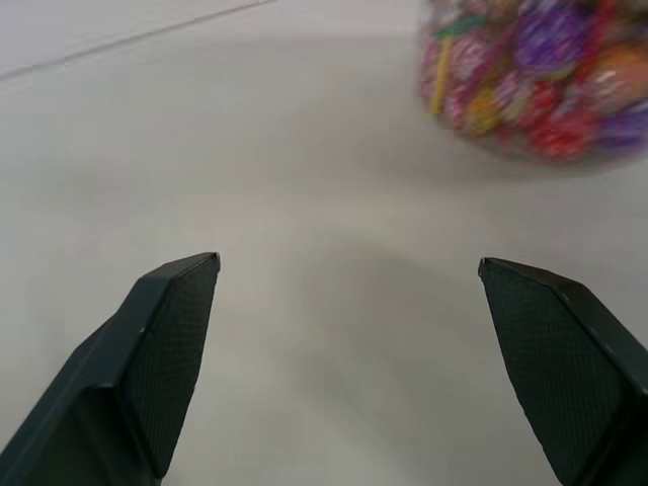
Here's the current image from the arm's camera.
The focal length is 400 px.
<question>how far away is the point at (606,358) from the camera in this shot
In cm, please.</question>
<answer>around 6.0 centimeters</answer>
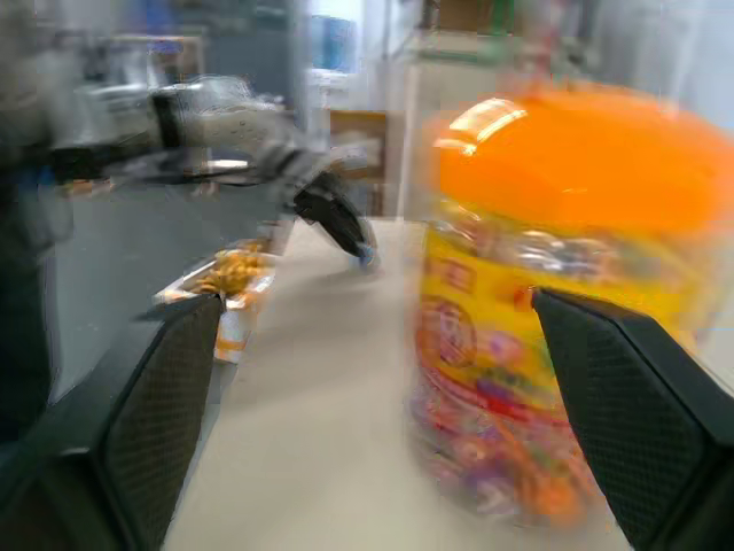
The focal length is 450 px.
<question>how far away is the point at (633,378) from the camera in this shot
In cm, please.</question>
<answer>around 6.7 centimeters</answer>
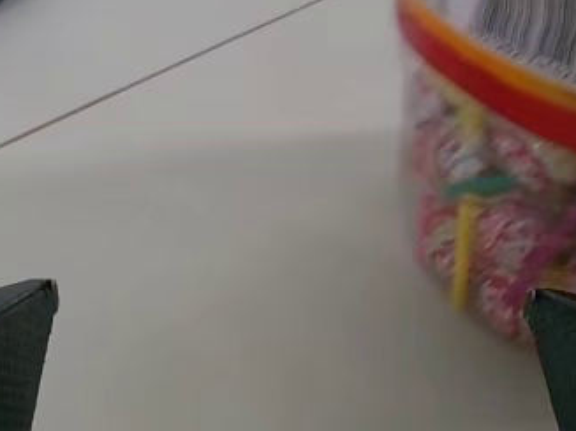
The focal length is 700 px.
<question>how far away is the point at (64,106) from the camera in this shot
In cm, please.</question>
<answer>around 30.5 centimeters</answer>
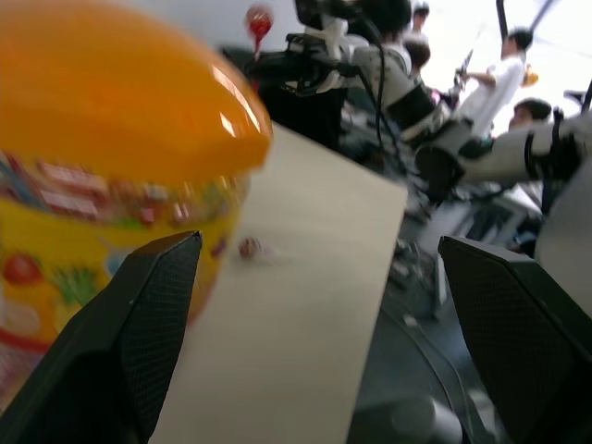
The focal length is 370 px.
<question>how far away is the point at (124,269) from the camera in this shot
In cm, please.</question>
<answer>around 7.1 centimeters</answer>
